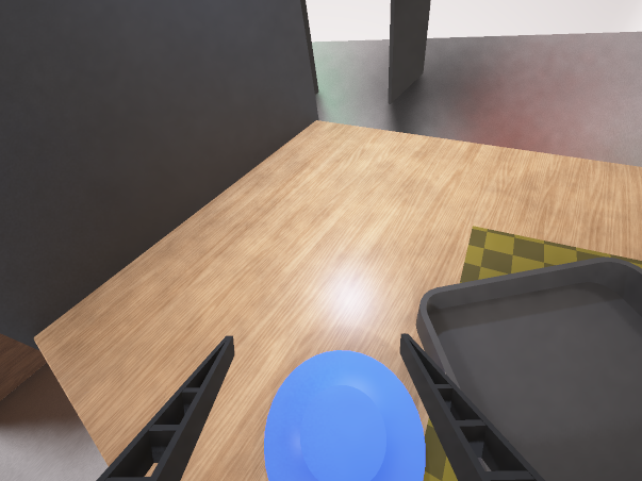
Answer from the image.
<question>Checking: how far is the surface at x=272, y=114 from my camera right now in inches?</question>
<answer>25.3 in.</answer>
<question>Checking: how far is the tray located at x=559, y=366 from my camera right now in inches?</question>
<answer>11.2 in.</answer>
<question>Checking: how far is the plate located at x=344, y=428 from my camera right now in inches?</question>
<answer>10.8 in.</answer>
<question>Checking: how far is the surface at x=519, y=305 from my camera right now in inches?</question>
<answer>13.1 in.</answer>
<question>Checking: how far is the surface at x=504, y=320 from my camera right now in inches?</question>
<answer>12.7 in.</answer>
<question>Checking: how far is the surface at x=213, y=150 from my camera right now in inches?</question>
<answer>21.6 in.</answer>
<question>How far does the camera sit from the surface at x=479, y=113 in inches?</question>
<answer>84.9 in.</answer>
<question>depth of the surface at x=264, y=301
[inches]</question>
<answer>15.5 in.</answer>
